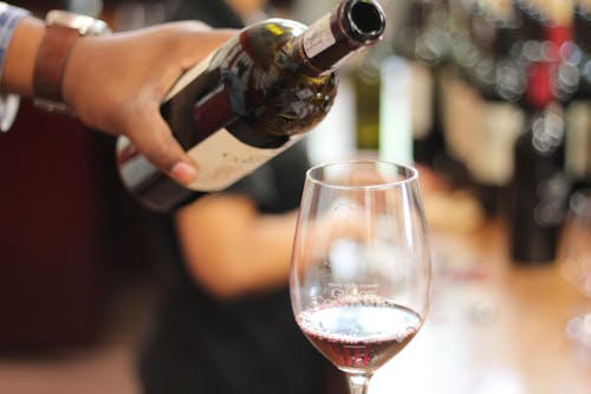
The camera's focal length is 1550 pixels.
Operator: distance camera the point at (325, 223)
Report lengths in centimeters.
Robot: About 84.2 centimetres.
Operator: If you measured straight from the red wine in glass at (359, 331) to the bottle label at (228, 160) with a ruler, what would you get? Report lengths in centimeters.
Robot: About 13.3 centimetres.
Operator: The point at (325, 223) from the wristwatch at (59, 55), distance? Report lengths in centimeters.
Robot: About 23.2 centimetres.
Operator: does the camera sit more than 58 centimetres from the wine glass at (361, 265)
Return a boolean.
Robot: True
